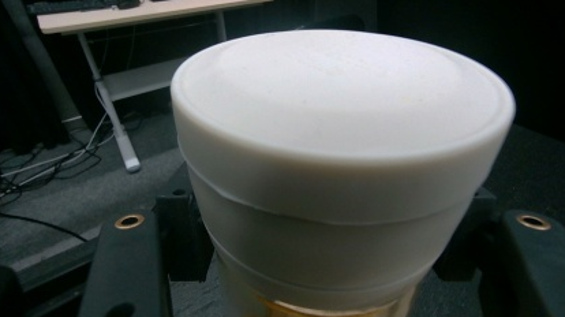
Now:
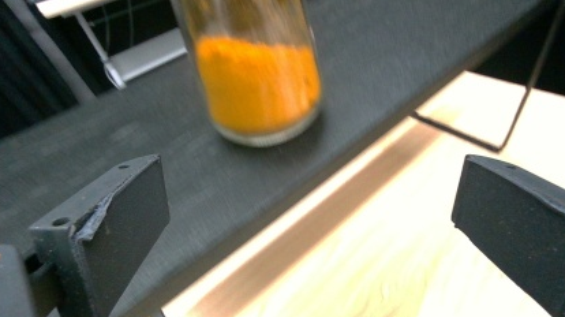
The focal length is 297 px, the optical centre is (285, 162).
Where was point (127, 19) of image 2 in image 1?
[129, 43]
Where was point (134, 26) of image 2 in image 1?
[133, 50]
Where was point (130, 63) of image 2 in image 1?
[123, 84]
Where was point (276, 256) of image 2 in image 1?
out of view
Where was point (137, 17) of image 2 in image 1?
[138, 42]
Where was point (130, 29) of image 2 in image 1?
[129, 52]
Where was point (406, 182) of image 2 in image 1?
out of view
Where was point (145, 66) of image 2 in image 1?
[137, 91]
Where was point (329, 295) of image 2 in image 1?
out of view
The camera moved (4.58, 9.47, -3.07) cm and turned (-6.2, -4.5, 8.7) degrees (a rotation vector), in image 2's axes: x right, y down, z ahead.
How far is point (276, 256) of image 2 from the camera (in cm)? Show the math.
Same point in image 1: out of view, so can't triangulate
Depth by eye ≈ 31.5 cm
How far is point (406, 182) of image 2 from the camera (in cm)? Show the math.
Same point in image 1: out of view, so can't triangulate
Depth by eye ≈ 34.9 cm
